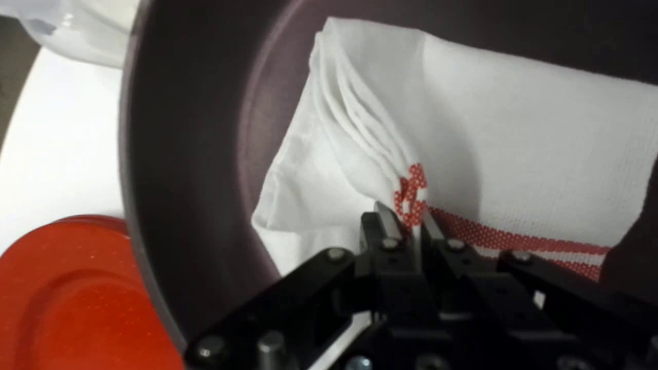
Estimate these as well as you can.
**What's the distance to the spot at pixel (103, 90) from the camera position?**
26.7 centimetres

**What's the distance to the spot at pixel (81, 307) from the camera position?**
28.4 centimetres

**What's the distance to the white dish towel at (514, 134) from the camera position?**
16.3 centimetres

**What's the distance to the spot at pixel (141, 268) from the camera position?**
19.6 centimetres

